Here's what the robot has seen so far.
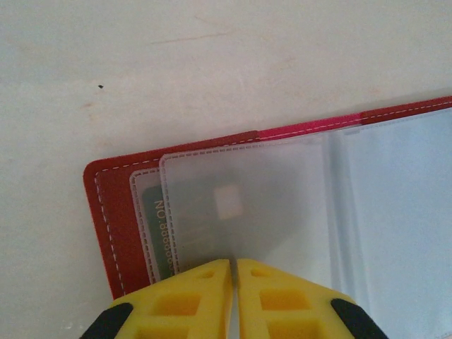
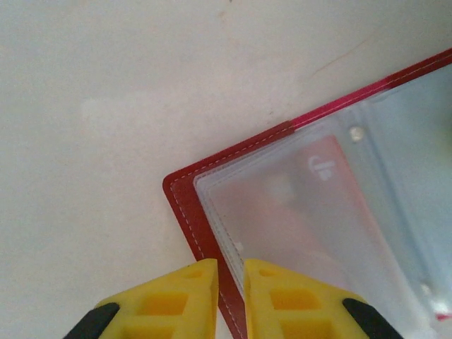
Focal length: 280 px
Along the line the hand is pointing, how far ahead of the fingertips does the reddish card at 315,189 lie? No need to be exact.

0.03m

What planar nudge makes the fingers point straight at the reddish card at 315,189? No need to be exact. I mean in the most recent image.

right 0.04m and up 0.01m

